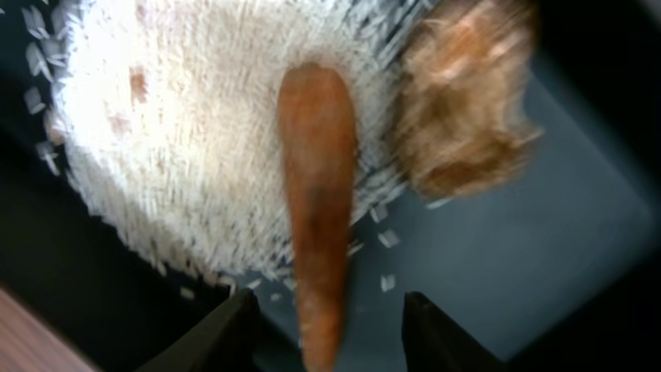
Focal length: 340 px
(1) Break down the path from the hand to the orange-brown stick into its three gripper-frame parts. I need it in inches.
Solution: 0.2 inches left / 1.8 inches up / 1.5 inches forward.
